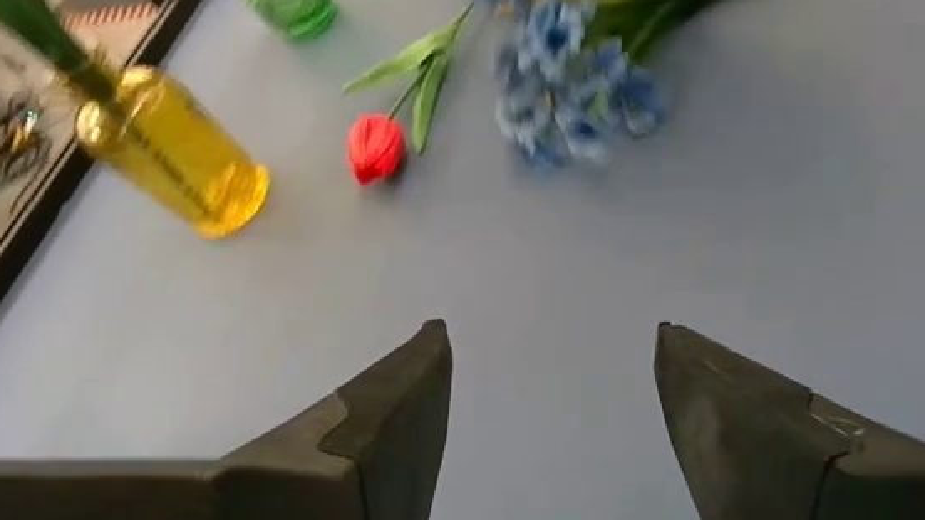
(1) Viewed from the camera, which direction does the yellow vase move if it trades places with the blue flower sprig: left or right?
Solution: Right
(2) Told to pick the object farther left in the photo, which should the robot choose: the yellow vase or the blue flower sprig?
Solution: The yellow vase
